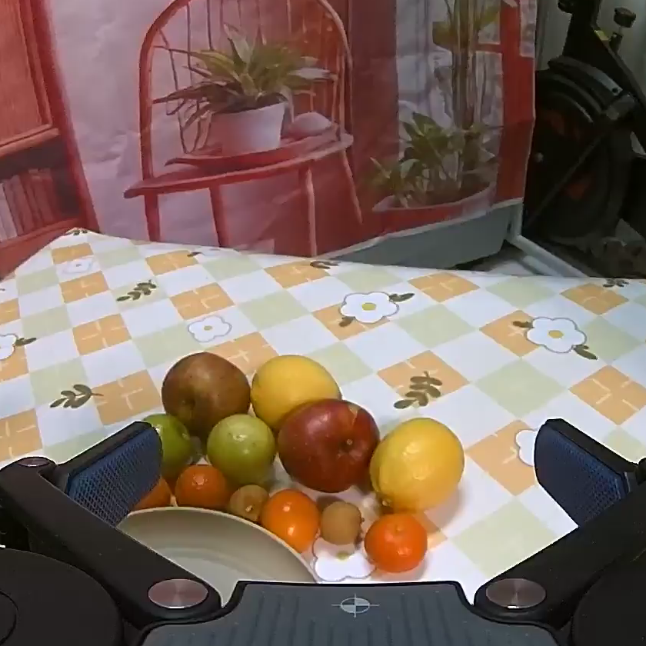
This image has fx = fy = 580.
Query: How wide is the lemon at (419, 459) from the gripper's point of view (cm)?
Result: 6.0 cm
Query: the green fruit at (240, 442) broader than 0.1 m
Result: No
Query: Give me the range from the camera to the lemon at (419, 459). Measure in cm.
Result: 33.1 cm
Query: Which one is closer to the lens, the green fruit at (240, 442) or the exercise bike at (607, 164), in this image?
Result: The green fruit
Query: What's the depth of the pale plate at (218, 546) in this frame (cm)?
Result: 32.1 cm
